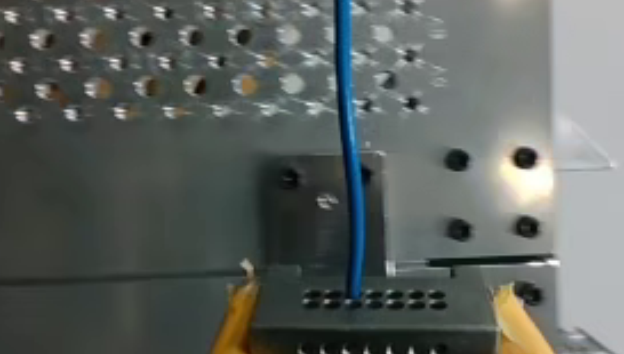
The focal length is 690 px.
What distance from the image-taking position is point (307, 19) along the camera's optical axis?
0.29 m

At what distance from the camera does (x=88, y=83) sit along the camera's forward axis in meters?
0.30

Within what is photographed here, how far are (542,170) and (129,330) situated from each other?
0.19 m

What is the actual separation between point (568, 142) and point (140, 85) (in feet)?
0.63

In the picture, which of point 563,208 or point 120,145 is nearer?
point 120,145

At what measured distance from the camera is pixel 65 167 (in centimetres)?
29.8

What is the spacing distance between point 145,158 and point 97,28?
0.06 meters

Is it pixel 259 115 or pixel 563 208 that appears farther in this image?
pixel 563 208

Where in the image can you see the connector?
[376, 316]

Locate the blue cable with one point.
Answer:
(348, 92)

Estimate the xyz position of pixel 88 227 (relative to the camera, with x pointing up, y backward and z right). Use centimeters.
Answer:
(-2.2, -29.9, -9.4)

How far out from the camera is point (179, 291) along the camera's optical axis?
30.0 centimetres

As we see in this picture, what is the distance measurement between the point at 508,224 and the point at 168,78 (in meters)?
0.16

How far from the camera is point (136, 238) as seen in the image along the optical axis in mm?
299

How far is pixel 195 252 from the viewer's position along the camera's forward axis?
29.9cm

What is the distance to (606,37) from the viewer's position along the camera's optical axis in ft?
1.02

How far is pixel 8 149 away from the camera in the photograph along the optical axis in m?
0.30

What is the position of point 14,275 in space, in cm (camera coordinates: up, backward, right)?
(-4.2, -30.1, -12.5)
